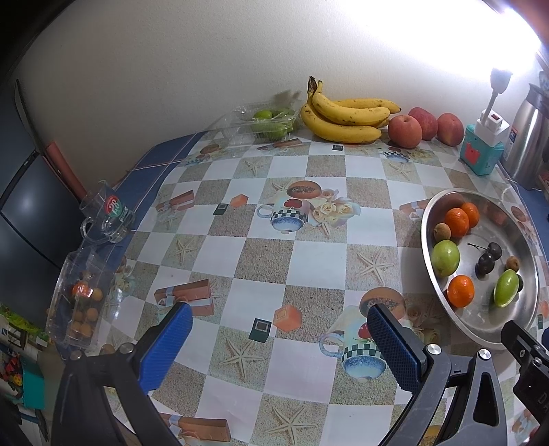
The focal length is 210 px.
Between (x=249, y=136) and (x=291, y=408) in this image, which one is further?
(x=249, y=136)

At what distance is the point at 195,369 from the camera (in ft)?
0.63

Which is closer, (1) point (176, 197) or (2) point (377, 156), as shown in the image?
(2) point (377, 156)

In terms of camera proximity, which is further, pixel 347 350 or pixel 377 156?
pixel 377 156

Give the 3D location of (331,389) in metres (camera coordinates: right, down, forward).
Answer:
(0.051, 0.140, 0.160)

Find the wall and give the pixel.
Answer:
(205, 61)

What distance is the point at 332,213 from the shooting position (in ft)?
0.90

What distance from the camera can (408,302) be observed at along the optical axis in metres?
0.19

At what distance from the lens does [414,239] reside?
23.0 centimetres

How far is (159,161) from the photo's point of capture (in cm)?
50.4

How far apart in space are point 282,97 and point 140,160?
19.33 inches

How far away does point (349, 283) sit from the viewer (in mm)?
218

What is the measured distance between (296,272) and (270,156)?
0.24m

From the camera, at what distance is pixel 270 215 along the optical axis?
295 millimetres

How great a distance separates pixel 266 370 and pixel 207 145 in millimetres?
500

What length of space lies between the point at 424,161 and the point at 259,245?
33.6cm

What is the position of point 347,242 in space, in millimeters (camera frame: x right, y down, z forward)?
(85, 0, 249)

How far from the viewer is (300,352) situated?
0.616 ft
